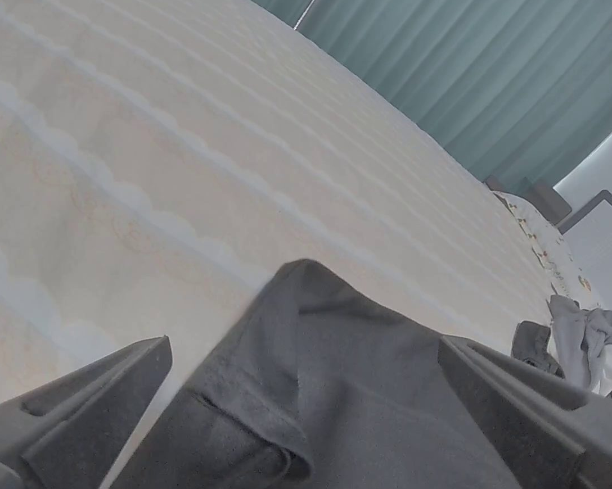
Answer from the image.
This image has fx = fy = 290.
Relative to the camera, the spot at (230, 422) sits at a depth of 10.6 cm.
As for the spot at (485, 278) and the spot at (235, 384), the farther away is the spot at (485, 278).
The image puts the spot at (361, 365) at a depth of 16.6 cm.
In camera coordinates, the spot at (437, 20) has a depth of 101.6 cm.
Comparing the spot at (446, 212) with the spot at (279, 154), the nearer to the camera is the spot at (279, 154).
